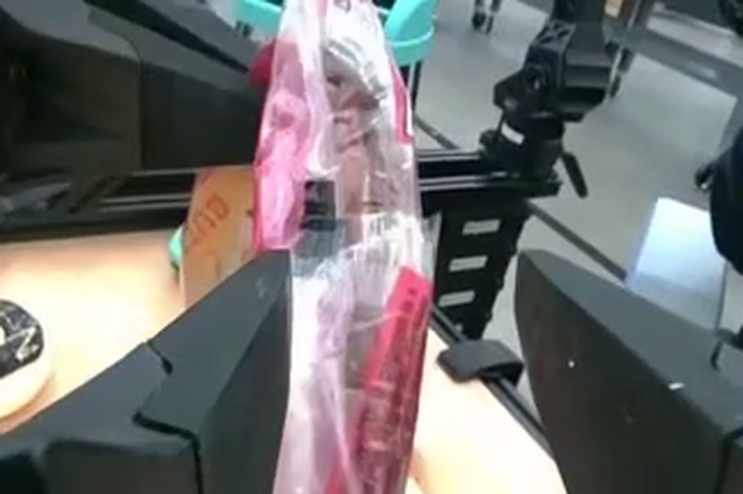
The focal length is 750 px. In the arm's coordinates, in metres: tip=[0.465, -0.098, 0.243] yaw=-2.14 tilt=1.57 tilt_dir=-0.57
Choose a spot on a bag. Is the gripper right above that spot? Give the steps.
Bag: at (339, 253)
Where the gripper would land: (381, 365)
Error right in the picture ≈ -0.009 m
Error up in the picture ≈ 0.012 m
Picture right, in the arm's axes = (cos(yaw), sin(yaw)) = (cos(-2.14), sin(-2.14)) = (-0.539, -0.842)
Picture up, in the arm's axes = (-sin(yaw), cos(yaw)) = (0.842, -0.539)
Move = error right × picture right + error up × picture up = -0.009 × (-0.539, -0.842) + 0.012 × (0.842, -0.539) = (0.015, 0.001) m
Goal = tip + move = (0.465, -0.098) + (0.015, 0.001) = (0.480, -0.097) m
Distance to move = √(0.015² + 0.001²) = 0.015 m
Lined up (within 0.02 m)? 0.015 < 0.02, so yes
